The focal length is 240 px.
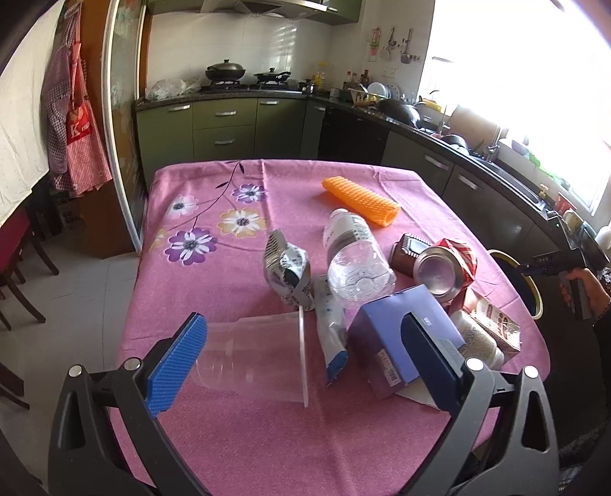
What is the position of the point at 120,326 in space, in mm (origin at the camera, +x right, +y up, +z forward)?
(-842, -351, 796)

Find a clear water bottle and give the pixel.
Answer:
[355, 256]

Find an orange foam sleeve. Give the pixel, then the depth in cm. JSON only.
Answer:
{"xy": [361, 200], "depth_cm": 38.0}

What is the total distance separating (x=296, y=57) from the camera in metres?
1.653

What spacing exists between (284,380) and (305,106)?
1.868 meters

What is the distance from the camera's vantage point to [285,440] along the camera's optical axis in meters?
0.139

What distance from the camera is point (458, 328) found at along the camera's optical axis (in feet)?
0.600

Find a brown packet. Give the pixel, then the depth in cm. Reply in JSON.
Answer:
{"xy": [409, 252], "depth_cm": 29.0}

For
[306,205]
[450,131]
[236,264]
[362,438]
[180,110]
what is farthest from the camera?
[180,110]

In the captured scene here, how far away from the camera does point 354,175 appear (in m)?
0.496

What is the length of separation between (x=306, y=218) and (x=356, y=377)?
245 mm

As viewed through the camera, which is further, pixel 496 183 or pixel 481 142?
pixel 481 142

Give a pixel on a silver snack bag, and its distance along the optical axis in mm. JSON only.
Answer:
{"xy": [286, 267], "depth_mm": 189}

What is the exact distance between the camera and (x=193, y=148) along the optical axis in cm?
142.7

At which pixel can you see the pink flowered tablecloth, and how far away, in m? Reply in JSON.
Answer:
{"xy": [214, 267], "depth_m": 0.263}

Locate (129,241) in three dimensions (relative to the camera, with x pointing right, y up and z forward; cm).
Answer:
(-99.0, 5.2, 107.6)

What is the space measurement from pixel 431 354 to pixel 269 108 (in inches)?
70.89

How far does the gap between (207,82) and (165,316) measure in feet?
6.620

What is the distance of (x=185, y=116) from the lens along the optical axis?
1.243 m

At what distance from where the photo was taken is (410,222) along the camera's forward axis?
1.324 ft

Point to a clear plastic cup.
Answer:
(256, 359)

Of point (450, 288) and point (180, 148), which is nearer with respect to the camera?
point (450, 288)

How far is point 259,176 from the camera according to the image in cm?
43.5
